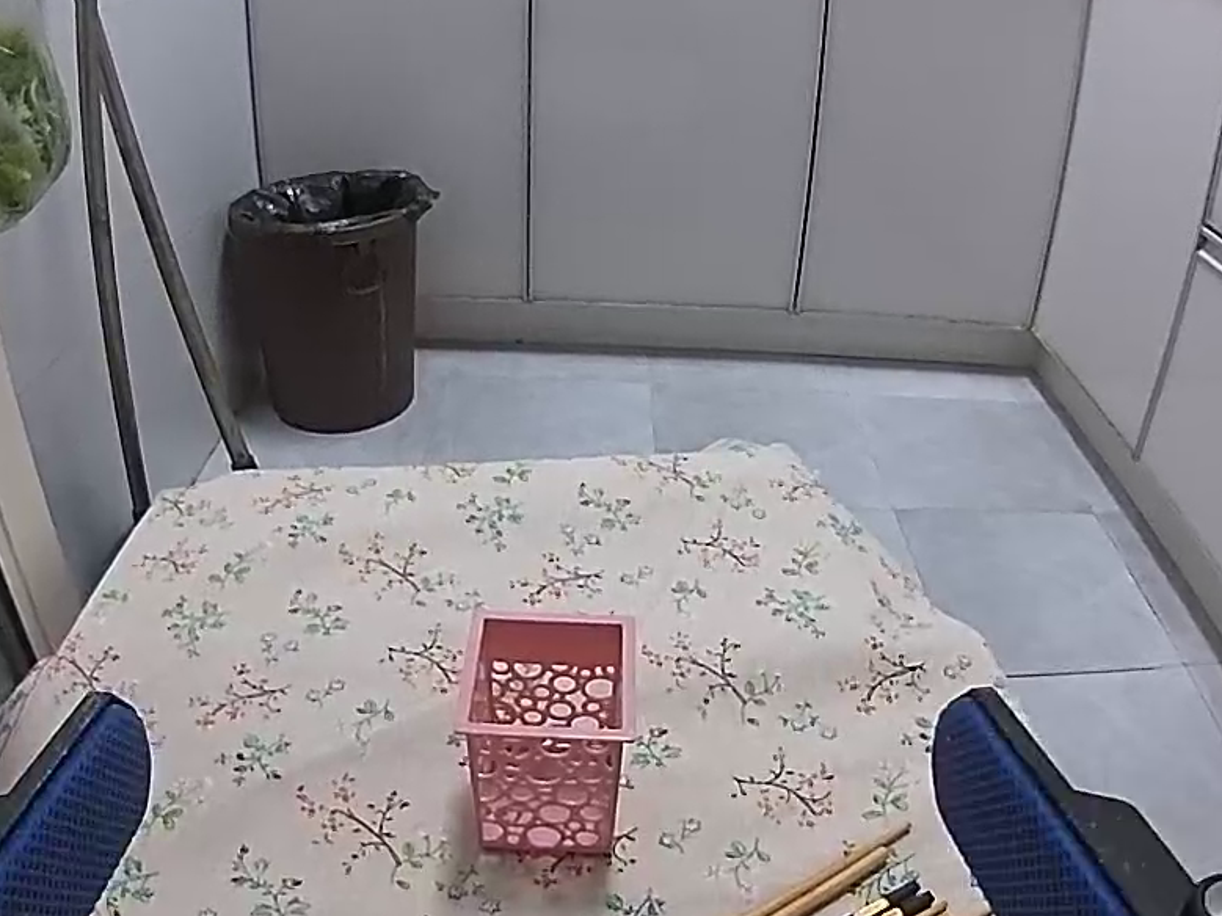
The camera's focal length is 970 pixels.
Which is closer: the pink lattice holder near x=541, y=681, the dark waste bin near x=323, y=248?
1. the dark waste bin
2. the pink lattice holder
2
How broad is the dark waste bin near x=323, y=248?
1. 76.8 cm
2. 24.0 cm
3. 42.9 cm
2
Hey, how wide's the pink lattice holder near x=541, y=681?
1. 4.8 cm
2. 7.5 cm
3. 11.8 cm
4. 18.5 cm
2
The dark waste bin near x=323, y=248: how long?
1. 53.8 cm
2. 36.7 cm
2
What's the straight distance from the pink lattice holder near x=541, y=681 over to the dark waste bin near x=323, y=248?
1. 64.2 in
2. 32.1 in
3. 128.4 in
2
